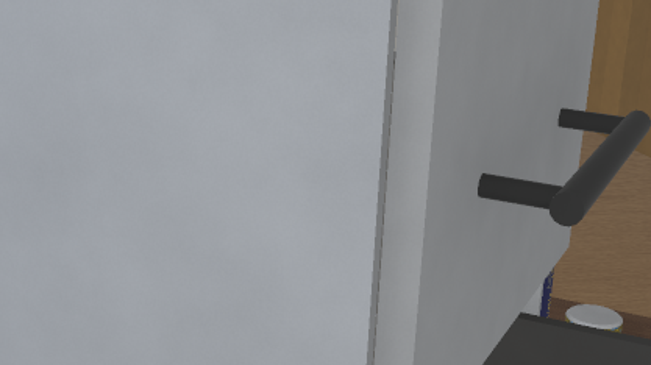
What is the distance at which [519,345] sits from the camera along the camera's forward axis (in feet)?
1.77

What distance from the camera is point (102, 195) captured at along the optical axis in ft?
1.11

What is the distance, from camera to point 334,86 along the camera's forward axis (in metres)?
0.30

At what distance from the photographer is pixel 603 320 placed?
5.365 ft

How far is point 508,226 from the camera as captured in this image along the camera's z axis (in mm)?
400

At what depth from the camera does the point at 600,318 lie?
1640 millimetres
